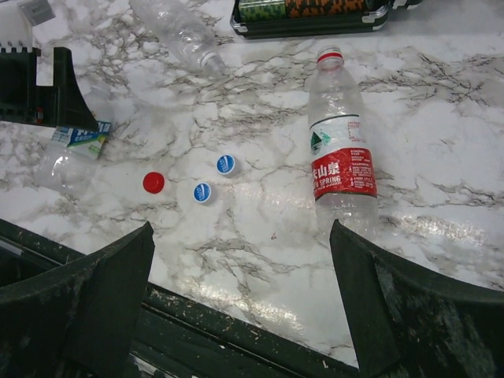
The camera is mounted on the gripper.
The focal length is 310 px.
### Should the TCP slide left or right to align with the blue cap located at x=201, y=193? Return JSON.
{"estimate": "left"}

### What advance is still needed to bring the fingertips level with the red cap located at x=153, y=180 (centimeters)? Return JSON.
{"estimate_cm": 22.6}

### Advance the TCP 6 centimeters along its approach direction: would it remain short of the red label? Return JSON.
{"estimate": true}

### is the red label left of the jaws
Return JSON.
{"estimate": false}

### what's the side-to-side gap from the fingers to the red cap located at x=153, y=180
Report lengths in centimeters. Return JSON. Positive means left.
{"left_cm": 14.1}

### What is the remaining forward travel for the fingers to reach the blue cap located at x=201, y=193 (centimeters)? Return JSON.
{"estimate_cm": 18.5}

